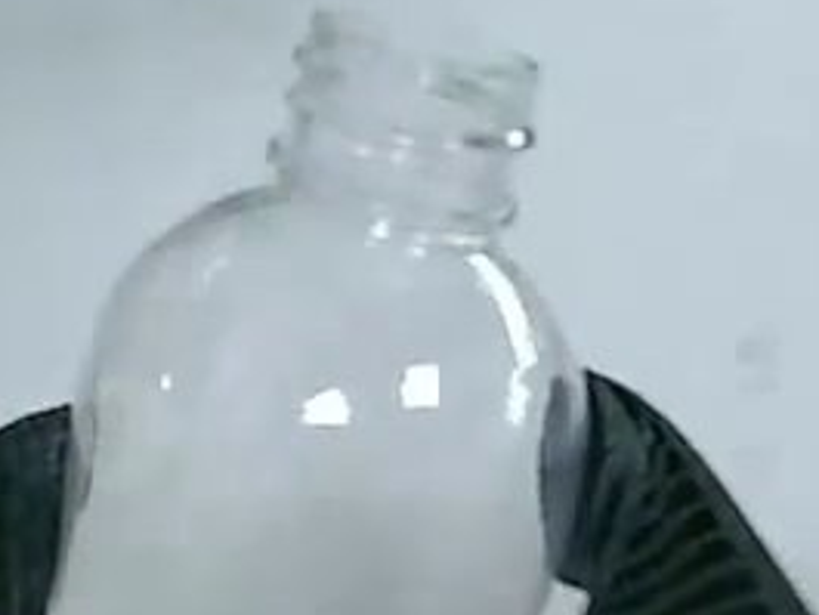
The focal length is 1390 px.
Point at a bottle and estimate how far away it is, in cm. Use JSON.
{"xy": [335, 400], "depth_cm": 11.8}
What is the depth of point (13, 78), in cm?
41.4
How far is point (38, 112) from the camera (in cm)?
39.9
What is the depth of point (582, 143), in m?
0.404
